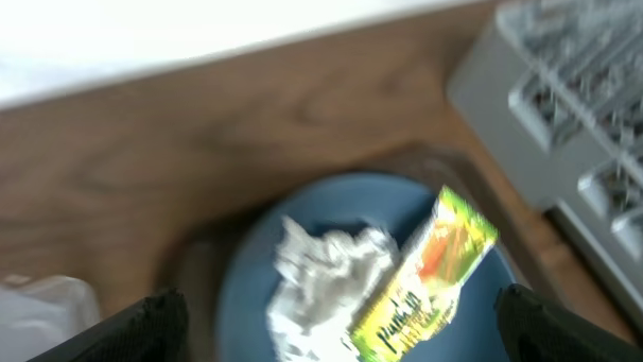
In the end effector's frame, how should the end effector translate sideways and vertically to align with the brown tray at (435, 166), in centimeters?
Right: 9.6 centimeters; down: 6.5 centimeters.
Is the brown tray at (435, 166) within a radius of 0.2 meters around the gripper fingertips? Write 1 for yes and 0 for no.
0
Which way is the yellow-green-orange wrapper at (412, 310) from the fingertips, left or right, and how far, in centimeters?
Right: 5.2 centimeters.
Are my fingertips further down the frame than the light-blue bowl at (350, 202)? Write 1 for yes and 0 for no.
1.
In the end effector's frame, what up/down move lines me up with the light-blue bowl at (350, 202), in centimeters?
Down: 6.2 centimeters.
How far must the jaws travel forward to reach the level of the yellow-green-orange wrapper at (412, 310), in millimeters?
108 millimeters.
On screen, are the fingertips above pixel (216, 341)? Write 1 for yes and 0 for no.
1.
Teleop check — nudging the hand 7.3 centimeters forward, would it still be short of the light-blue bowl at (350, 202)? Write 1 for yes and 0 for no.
1
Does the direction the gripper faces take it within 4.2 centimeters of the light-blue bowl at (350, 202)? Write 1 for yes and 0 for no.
0
